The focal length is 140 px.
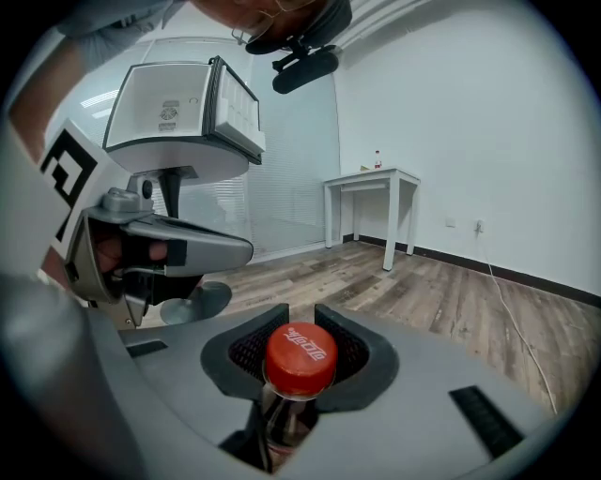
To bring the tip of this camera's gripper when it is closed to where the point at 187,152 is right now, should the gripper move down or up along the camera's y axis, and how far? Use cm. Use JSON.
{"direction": "up", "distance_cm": 32.0}

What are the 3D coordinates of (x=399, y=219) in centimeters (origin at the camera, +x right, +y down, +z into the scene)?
(101.6, -14.9, 130.6)

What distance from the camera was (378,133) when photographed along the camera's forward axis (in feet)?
4.13

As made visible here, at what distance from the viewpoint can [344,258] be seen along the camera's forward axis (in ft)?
4.14

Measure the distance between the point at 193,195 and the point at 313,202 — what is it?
109.2cm

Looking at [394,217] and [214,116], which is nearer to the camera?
[214,116]

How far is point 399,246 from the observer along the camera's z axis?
4.384ft

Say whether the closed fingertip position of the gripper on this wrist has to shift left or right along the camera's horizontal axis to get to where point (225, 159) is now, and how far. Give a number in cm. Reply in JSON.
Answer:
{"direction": "left", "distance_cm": 30.2}

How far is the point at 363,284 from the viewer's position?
2.674 ft

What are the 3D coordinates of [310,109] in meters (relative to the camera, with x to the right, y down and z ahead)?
(0.087, -1.349, 1.231)

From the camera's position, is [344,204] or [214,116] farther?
[344,204]

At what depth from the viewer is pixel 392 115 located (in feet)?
3.50

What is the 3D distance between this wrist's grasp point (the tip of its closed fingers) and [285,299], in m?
0.69

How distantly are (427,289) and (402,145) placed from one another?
1.32 metres

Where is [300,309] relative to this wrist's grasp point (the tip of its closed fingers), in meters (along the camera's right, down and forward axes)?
(-0.004, 0.316, 0.532)

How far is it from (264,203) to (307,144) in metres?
0.76

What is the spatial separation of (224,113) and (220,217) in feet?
2.65

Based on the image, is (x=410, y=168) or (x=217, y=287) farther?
(x=410, y=168)

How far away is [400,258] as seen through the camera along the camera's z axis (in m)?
1.16

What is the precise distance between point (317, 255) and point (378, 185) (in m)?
0.83

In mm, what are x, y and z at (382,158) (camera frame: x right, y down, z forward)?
(875, -821, 1314)

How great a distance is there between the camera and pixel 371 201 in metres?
1.57

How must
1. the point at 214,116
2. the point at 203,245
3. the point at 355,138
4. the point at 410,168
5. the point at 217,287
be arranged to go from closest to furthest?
the point at 203,245
the point at 214,116
the point at 217,287
the point at 410,168
the point at 355,138

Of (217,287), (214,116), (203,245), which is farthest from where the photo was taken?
(217,287)

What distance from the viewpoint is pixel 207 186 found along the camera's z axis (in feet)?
3.10

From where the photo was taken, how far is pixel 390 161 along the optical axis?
49.39 inches

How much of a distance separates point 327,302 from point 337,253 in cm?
75.5
